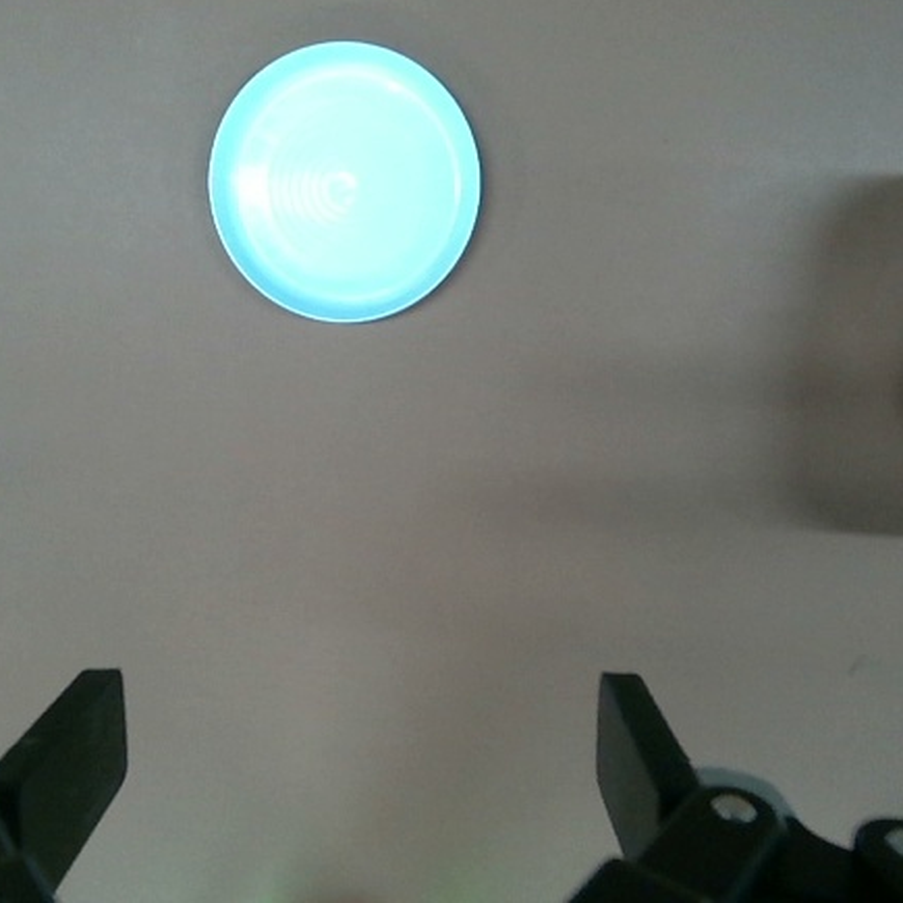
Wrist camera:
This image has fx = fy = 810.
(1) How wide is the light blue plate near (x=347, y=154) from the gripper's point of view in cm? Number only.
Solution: 18.4
